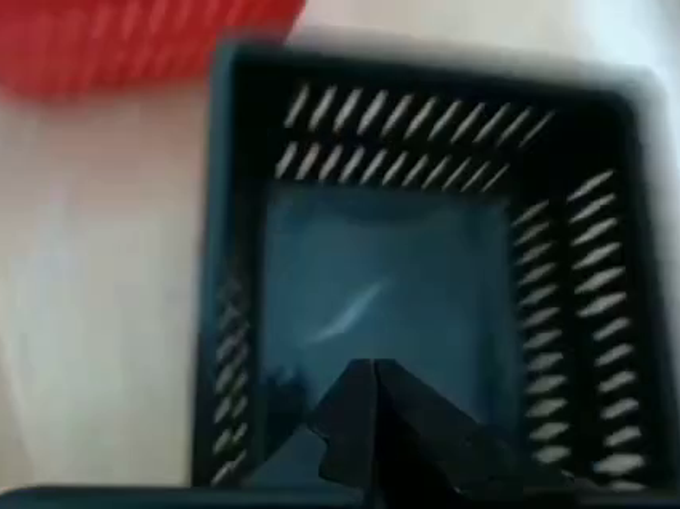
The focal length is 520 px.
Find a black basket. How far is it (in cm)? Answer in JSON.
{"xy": [426, 191], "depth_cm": 17.0}
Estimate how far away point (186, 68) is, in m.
0.162
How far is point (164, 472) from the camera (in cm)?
14.5
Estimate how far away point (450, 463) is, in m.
0.063
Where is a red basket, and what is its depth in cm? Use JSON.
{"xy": [56, 48], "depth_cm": 13.2}
